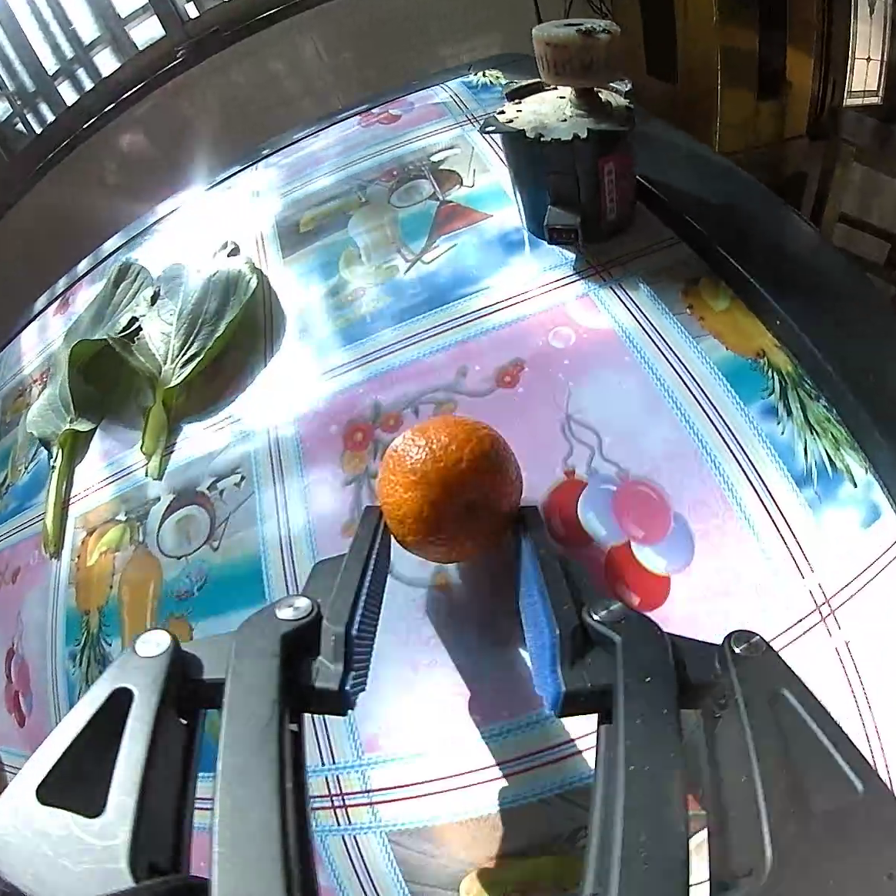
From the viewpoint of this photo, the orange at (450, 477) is 104 millimetres away.
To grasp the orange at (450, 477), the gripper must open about 35 millimetres.
